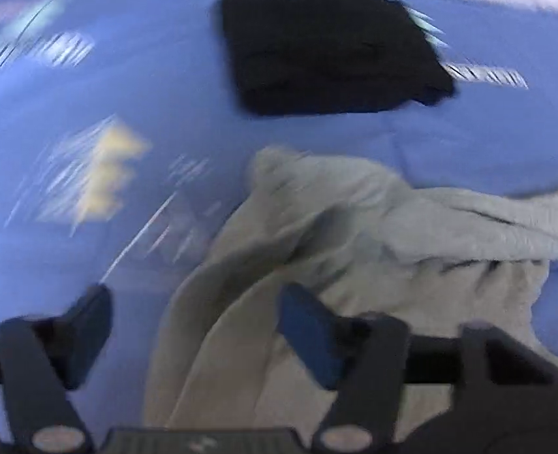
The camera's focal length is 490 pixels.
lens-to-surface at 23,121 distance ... 16.4 inches
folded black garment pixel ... 334,52
